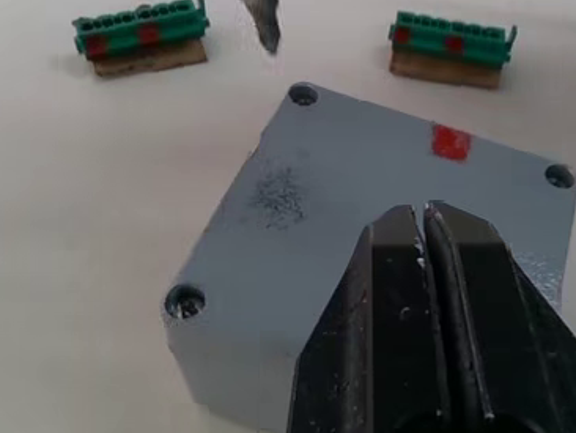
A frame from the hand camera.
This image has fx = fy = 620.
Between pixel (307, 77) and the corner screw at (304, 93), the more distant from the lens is pixel (307, 77).
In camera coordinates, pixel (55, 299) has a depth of 7.6 in.
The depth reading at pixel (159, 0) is 10.4 in.
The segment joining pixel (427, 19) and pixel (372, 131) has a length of 4.1 in.
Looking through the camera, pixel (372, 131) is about 6.1 in away.
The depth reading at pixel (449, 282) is 2.8 in.
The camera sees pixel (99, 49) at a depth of 9.2 in.
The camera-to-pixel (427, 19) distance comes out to 9.3 in.
